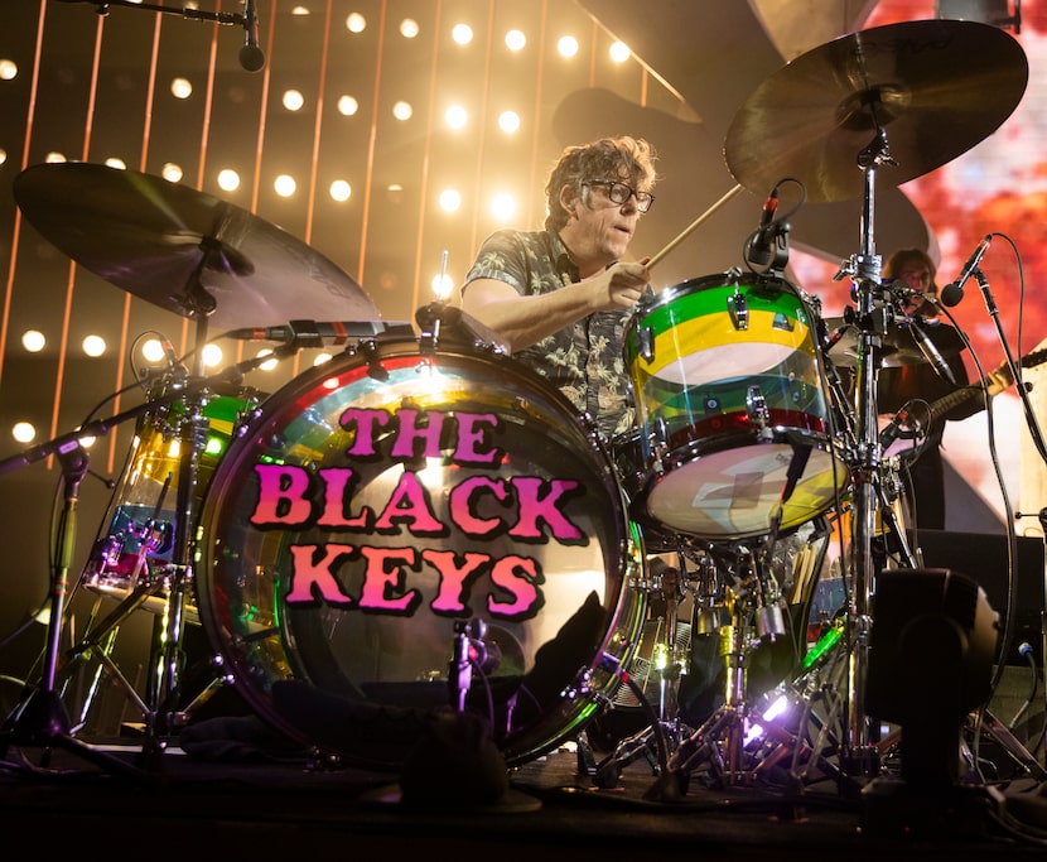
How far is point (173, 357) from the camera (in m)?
3.113
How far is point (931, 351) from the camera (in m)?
2.592
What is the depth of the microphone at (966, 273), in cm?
257.0
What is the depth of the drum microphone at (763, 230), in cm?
230.9
